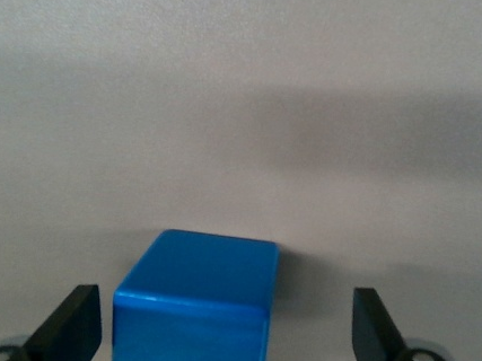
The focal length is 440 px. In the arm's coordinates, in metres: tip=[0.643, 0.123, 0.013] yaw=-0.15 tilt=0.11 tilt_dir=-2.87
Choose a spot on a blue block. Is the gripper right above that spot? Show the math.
Blue block: at (193, 319)
Spot straight below the gripper: (231, 299)
Gap right in the picture: about -0.006 m
Gap up in the picture: about 0.011 m (as if seen from straight overhead; perspective puts the point's pixel below the landing spot)
Picture right, in the arm's axes = (cos(yaw), sin(yaw)) = (cos(-0.15), sin(-0.15)) = (0.989, -0.149)
Picture up, in the arm's axes = (-sin(yaw), cos(yaw)) = (0.149, 0.989)
Move = gap right * picture right + gap up * picture up = -0.006 * (0.989, -0.149) + 0.011 * (0.149, 0.989) = (-0.004, 0.012) m
New position = tip + move = (0.643, 0.123) + (-0.004, 0.012) = (0.639, 0.135) m
Distance to move = sqrt((-0.004)^2 + 0.012^2) = 0.013 m
Lined up (within 0.02 m)? 0.013 < 0.02, so yes
